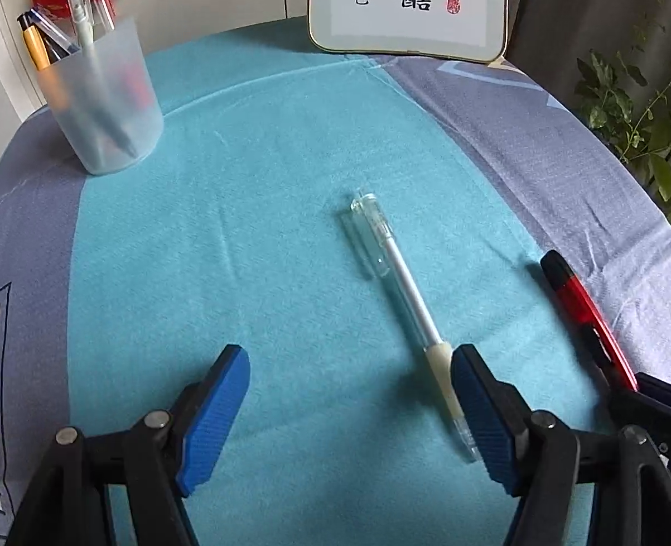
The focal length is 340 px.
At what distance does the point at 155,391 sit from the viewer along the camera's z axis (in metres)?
0.126

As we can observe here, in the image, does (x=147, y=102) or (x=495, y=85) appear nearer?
(x=147, y=102)

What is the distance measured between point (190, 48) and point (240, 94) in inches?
6.52

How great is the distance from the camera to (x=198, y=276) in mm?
155

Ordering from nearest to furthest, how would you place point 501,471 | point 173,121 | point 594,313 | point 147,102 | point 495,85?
point 501,471 < point 594,313 < point 147,102 < point 173,121 < point 495,85

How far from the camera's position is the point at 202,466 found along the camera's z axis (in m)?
0.072

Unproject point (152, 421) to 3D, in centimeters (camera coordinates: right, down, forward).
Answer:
(-4.7, 3.8, 7.3)

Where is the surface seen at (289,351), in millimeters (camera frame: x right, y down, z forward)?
(-19, 32, 136)

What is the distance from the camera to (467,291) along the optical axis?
0.484 ft

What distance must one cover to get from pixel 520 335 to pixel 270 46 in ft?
1.096

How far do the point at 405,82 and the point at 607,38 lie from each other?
23.81 inches

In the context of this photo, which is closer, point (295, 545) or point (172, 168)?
point (295, 545)

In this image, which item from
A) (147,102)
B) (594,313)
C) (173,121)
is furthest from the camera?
(173,121)

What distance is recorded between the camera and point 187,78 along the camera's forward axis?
0.855 feet

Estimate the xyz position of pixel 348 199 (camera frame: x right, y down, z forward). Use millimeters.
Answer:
(7, -38, 177)

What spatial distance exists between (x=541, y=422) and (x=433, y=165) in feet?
0.520

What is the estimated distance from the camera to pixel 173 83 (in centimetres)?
25.9

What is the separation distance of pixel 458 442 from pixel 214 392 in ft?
0.296

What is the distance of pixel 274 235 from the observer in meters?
0.166

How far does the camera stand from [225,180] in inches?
7.39

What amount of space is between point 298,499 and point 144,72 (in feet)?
0.861

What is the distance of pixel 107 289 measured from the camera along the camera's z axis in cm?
15.2

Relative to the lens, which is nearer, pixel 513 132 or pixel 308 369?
pixel 308 369
